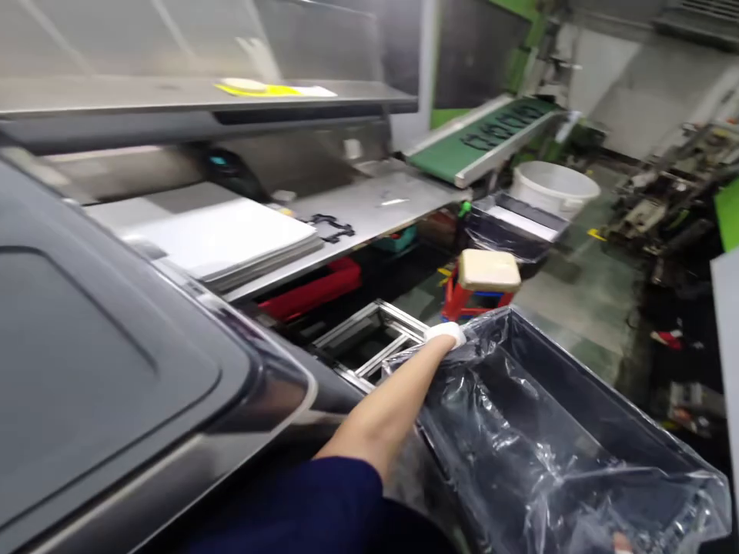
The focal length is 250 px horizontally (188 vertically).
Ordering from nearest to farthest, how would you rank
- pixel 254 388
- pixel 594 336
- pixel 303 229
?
pixel 254 388 → pixel 303 229 → pixel 594 336

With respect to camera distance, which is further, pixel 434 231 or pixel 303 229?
pixel 434 231

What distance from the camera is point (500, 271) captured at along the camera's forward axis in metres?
1.134

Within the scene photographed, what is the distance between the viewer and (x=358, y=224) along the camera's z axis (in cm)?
108.3

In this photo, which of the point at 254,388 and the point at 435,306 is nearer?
the point at 254,388

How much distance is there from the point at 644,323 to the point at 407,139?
2385 mm

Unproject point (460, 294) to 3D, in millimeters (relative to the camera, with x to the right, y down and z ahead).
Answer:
(451, 123, 1279)

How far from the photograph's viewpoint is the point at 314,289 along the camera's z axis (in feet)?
4.589

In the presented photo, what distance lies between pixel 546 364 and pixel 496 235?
1097mm

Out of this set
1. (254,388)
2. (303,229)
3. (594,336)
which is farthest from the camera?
(594,336)

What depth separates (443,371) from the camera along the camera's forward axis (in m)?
0.669

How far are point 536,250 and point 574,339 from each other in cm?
79.7

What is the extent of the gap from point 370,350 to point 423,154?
1401mm

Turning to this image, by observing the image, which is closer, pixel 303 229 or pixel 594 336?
pixel 303 229

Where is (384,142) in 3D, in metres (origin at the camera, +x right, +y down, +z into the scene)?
(0.080, -0.958, 1.455)

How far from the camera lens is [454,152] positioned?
1.262m

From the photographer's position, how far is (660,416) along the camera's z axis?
0.701 m

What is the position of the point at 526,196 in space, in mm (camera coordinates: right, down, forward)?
(942, -696, 1374)

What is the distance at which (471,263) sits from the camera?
120.2cm

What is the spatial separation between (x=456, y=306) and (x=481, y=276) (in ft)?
0.939

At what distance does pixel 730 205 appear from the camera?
31.60 inches

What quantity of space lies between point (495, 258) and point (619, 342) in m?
1.433

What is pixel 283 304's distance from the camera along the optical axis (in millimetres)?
1340
